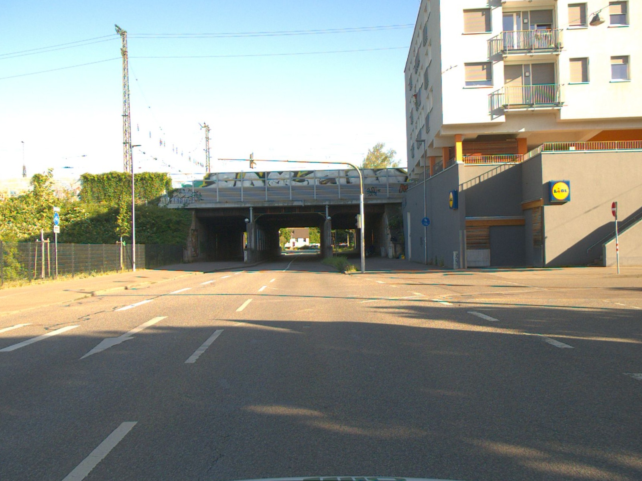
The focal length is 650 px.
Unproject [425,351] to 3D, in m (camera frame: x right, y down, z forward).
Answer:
(1.49, 1.50, 9.20)

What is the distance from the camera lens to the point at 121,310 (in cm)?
1660

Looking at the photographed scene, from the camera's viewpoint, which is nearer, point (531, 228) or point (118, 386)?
point (118, 386)

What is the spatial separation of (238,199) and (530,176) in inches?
1482

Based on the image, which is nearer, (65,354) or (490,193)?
(65,354)

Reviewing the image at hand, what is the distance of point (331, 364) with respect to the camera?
27.0 feet

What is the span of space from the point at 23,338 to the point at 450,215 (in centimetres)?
2945

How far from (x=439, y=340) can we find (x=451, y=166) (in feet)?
96.2

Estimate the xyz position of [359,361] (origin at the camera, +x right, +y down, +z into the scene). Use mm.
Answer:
(497, 1500, 8421)

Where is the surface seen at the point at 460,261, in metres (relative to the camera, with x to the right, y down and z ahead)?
(7.73, 1.09, 35.93)

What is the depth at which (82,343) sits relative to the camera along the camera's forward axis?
10798 millimetres

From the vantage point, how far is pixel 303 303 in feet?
54.0

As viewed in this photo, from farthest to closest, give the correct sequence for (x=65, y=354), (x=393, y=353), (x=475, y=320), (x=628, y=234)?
1. (x=628, y=234)
2. (x=475, y=320)
3. (x=65, y=354)
4. (x=393, y=353)

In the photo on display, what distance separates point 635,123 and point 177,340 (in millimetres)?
32411

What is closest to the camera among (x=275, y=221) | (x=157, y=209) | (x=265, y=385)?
(x=265, y=385)

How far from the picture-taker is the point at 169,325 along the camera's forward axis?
12.8 m

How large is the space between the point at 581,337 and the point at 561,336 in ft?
1.00

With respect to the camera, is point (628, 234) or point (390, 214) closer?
point (628, 234)

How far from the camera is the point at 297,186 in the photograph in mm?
66769

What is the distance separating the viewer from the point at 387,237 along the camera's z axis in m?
66.8

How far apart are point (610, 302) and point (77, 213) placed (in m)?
54.7

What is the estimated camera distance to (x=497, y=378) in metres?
7.43

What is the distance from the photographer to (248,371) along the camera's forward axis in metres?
8.05
